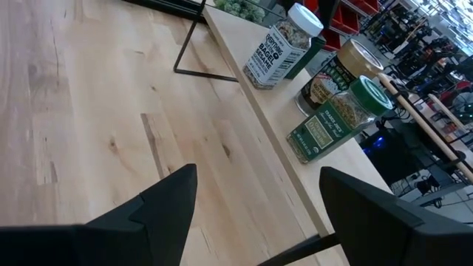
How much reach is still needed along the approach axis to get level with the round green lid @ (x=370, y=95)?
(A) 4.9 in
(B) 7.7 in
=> A
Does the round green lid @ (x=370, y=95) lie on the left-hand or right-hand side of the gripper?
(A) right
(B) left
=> A
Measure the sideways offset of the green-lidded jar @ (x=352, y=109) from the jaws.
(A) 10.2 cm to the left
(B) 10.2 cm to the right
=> B
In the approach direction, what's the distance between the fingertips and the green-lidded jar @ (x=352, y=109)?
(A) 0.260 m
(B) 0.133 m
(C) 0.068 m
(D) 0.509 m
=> B
